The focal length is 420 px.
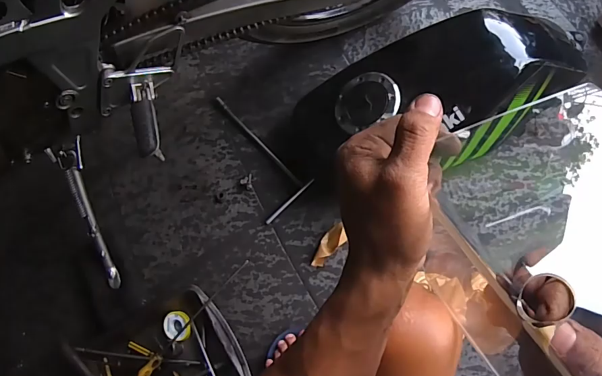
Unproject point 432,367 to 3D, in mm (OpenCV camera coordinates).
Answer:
(100, 147, 305)

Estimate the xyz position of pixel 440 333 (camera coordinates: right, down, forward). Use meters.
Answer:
(0.110, 0.120, 0.312)

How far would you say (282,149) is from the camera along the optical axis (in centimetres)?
82.6

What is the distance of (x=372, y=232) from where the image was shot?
247 mm

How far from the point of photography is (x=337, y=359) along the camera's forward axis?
0.851ft

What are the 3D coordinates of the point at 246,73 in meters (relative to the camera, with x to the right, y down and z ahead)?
(-0.133, -0.249, 0.907)

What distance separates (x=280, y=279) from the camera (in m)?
0.747

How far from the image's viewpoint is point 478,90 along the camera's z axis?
2.080 ft

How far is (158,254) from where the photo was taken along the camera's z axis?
2.615 feet

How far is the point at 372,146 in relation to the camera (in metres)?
0.264

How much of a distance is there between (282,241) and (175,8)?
445mm

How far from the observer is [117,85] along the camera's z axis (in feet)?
1.781

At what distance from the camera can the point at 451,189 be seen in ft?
2.466
